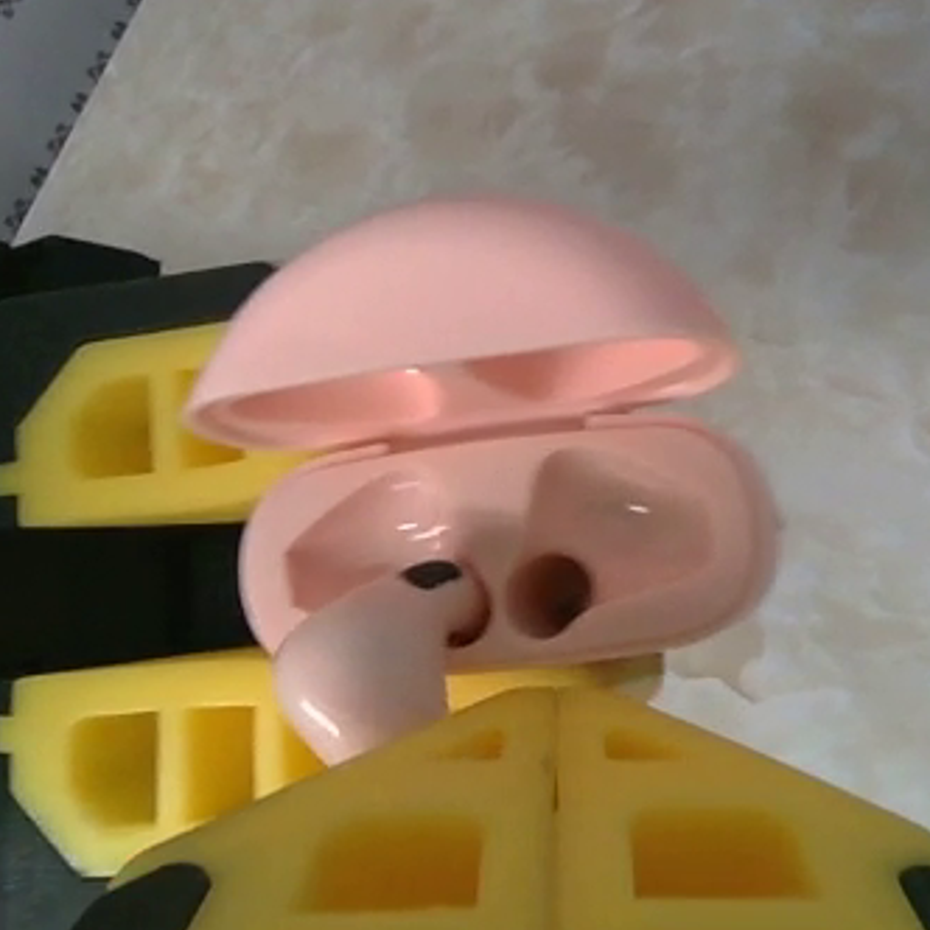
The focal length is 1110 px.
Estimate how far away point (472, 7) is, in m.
0.570
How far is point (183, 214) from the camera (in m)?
0.615
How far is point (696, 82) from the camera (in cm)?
48.5
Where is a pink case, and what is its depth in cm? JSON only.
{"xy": [469, 345], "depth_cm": 8.6}
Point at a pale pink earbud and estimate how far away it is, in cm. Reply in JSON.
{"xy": [362, 668], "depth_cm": 8.6}
